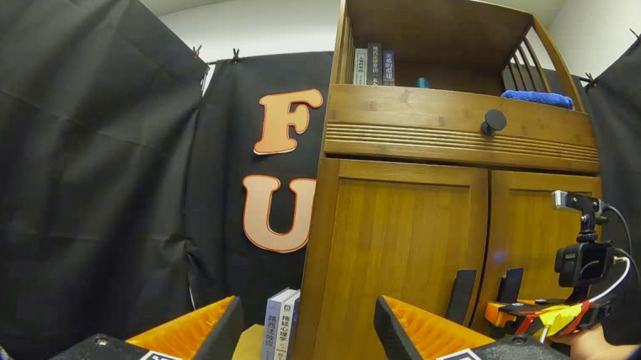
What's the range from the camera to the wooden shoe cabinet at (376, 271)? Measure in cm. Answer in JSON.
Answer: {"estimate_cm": 38.5}
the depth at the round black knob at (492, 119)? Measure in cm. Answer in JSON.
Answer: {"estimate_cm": 35.9}
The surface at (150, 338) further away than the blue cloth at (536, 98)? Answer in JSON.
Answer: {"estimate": false}
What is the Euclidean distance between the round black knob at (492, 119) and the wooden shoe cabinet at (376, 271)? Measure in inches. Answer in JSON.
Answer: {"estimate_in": 12.9}
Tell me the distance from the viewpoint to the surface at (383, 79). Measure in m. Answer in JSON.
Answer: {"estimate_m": 0.643}
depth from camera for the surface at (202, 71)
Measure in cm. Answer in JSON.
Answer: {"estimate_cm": 117.5}
